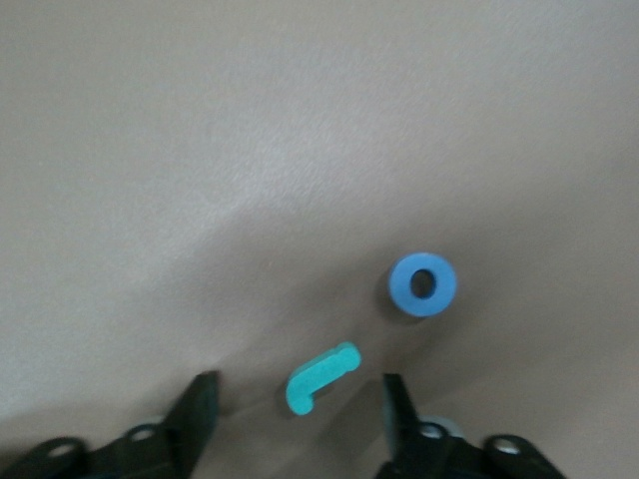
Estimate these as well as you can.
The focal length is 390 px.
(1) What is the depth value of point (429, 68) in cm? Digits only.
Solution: 15.3
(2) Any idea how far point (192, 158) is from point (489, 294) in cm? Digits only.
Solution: 13.1
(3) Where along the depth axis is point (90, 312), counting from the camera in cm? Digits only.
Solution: 15.3
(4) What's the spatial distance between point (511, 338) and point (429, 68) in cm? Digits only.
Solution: 11.4
